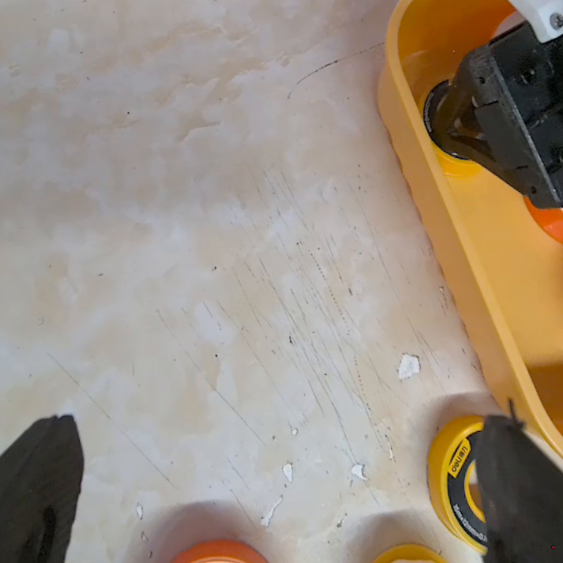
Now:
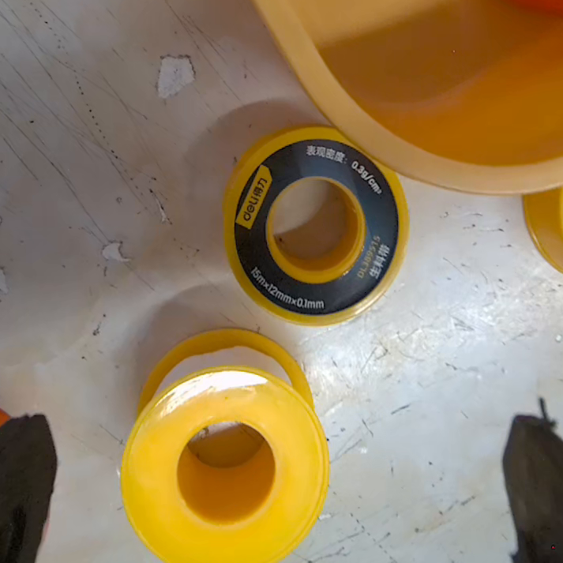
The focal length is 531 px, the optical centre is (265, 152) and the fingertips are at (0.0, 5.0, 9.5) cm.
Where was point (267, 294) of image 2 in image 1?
[462, 525]
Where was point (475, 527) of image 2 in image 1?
out of view
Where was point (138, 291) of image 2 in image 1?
[369, 503]
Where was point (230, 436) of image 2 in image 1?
out of view
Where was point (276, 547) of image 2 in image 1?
out of view
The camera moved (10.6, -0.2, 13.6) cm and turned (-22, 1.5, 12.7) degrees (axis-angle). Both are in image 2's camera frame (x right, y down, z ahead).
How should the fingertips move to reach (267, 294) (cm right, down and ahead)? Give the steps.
Same point in image 1: (462, 525)
Lens distortion: small
With the camera's turn undone = (462, 525) rotated by (22, -1.5, -12.7) degrees = (463, 235)
Disparity in x = 463 - 267 = 196 px
Pixels from centre = 463 - 265 = 198 px
Depth = (focal length * move right - pixels from centre * move ahead) / disparity = (531 * 10.6 - 198 * 13.6) / 196 = (5628.6 - 2692.8) / 196 = 2935.8 / 196 = 15.0 cm
Right of the camera: about 0.1 cm
Down from the camera: about 3.8 cm
From the fingertips = (right, down, depth) - fingertips = (0.1, 3.8, 15.0) - (0.0, 5.0, 9.5) = (0.1, -1.2, 5.5) cm
Between the fingers? no
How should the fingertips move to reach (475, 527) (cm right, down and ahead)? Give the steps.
Same point in image 1: out of view, so can't triangulate
Depth by eye: about 17.7 cm
Right of the camera: about 7.0 cm
Down from the camera: about 11.7 cm
From the fingertips = (right, down, depth) - fingertips = (7.0, 11.7, 17.7) - (0.0, 5.0, 9.5) = (7.0, 6.7, 8.2) cm
Between the fingers? no
